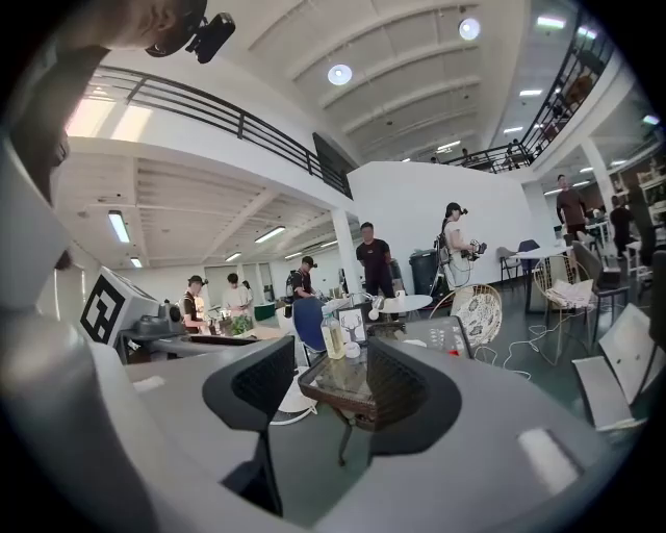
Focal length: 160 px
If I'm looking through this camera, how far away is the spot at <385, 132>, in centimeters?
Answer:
Somewhere near 422.3 centimeters.
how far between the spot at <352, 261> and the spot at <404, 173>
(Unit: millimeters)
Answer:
roughly 2342 millimeters
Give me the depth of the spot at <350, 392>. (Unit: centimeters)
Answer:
Roughly 42.2 centimeters.
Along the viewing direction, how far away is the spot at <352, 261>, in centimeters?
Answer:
Maybe 309.6 centimeters.
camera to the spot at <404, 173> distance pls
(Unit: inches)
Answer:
121.5 inches from the camera.
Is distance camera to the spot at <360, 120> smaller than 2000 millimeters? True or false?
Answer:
false
